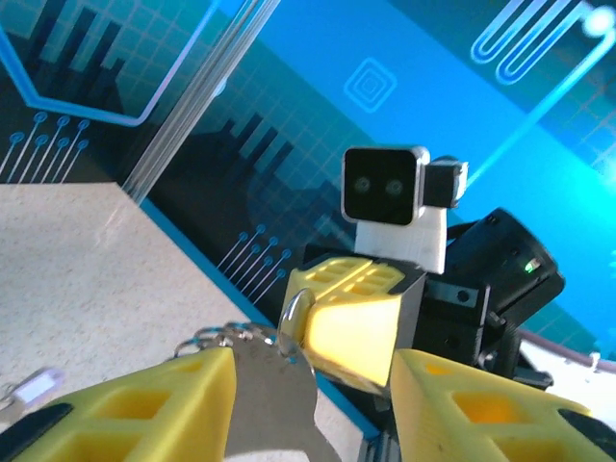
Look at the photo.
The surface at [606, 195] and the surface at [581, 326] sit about 221 millimeters from each other.
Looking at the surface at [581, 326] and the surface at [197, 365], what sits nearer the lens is the surface at [197, 365].
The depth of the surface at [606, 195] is 588 millimeters.
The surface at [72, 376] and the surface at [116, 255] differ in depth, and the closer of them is the surface at [72, 376].
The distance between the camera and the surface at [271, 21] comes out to 707 millimeters.
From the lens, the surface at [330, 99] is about 694 millimeters away.
